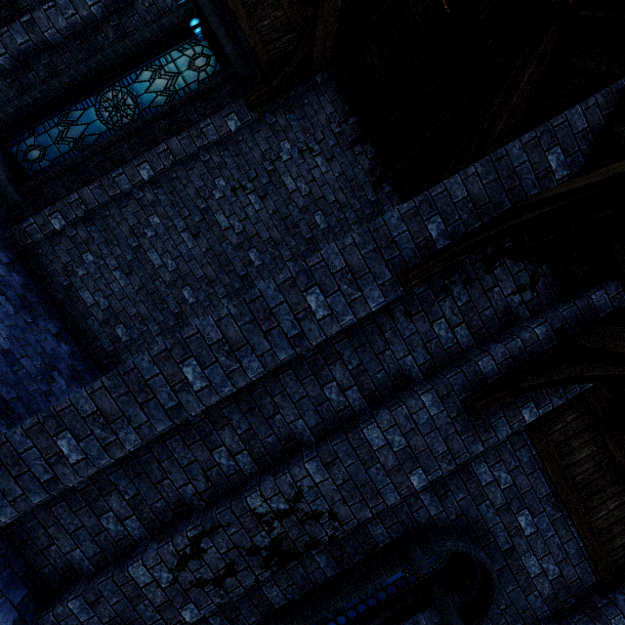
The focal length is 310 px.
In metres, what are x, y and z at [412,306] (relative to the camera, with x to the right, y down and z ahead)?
(1.18, -0.07, 3.67)

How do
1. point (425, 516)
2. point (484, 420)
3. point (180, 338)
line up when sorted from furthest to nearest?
1. point (425, 516)
2. point (484, 420)
3. point (180, 338)

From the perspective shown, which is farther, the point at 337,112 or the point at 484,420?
the point at 337,112

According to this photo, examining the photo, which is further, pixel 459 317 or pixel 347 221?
pixel 347 221

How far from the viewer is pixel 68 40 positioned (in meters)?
5.99

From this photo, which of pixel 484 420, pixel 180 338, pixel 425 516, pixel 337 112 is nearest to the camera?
pixel 180 338

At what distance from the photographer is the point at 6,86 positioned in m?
5.98

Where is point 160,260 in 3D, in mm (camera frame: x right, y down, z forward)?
(-3056, -1051, 6289)

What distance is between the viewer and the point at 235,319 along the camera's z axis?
3.25 m

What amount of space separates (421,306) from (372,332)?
2.15 feet

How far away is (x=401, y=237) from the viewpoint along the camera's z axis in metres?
3.30

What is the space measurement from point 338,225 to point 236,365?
419 centimetres

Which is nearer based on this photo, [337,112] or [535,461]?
[535,461]

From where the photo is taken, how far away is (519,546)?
160 inches

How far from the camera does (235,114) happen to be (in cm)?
608

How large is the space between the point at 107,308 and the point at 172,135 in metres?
3.71

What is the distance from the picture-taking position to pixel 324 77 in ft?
20.1

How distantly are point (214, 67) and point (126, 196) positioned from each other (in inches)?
127

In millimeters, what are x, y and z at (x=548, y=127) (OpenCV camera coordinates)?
(2493, -1956, 3303)

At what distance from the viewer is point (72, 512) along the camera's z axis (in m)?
3.60

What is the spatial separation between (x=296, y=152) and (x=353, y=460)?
18.6ft

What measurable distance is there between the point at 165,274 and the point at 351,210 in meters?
4.01

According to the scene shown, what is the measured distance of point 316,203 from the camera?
21.0 feet
